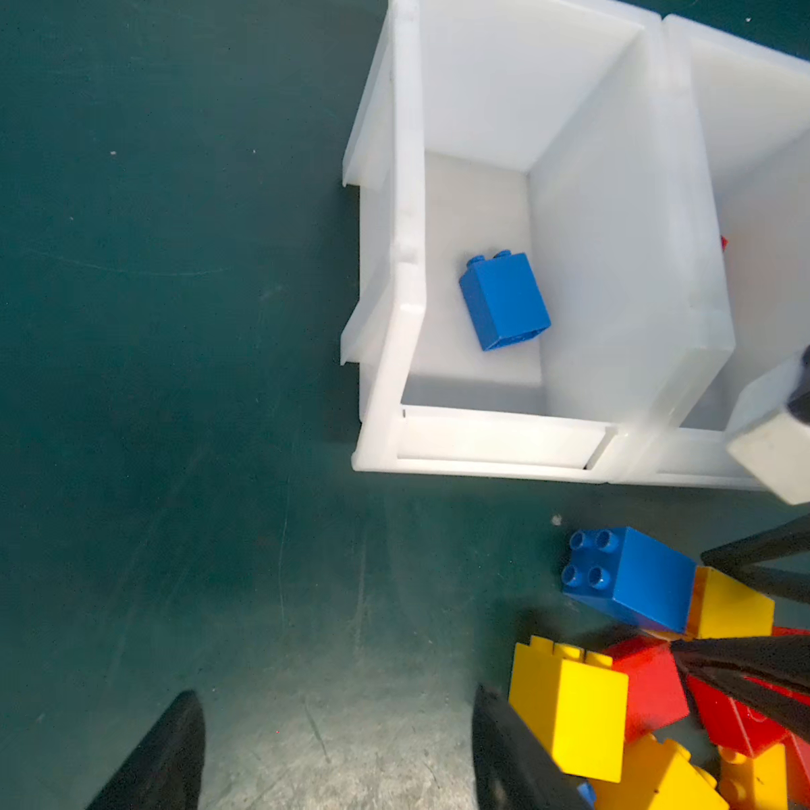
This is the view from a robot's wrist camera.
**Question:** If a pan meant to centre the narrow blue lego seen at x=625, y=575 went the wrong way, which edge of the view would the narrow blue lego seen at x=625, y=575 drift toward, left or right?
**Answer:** right

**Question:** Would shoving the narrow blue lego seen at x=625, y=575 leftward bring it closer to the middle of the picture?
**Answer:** yes

